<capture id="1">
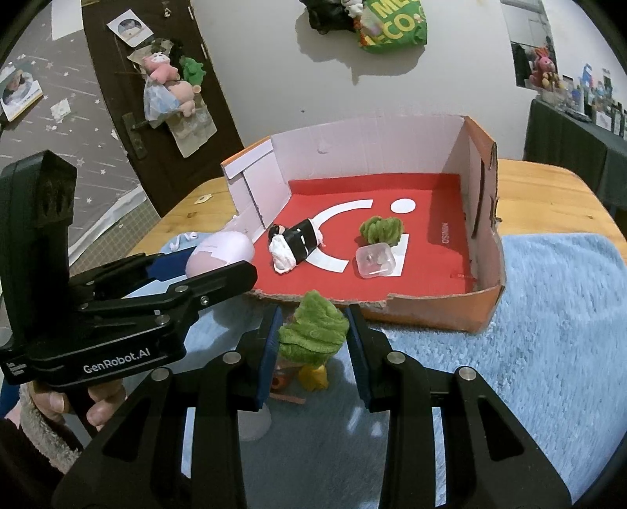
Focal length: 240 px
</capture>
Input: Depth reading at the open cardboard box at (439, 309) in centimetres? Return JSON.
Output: {"estimate_cm": 12.9}
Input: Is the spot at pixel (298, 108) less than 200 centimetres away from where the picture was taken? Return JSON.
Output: {"estimate": true}
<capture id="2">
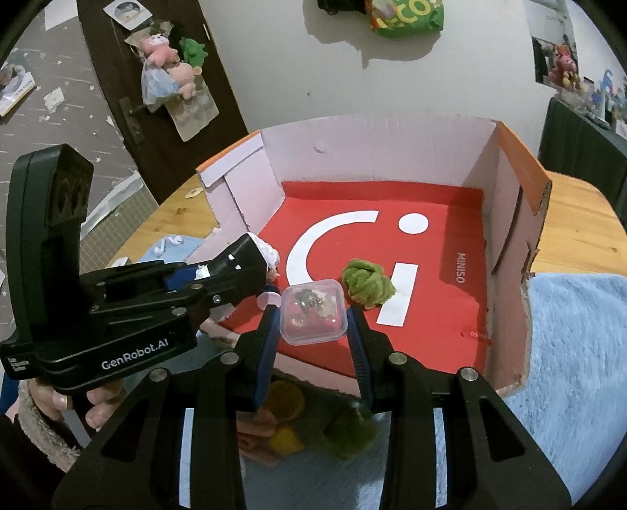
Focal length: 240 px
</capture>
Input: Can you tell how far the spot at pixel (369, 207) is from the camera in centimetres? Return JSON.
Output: {"estimate_cm": 27.6}
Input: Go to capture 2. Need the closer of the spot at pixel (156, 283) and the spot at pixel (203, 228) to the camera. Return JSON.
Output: {"estimate": "spot at pixel (156, 283)"}
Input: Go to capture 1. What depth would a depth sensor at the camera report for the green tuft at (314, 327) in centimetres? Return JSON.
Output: {"estimate_cm": 10.1}
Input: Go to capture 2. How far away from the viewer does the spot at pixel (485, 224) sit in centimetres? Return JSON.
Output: {"estimate_cm": 20.1}
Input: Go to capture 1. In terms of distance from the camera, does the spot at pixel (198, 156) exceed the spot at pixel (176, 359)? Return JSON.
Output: {"estimate": true}
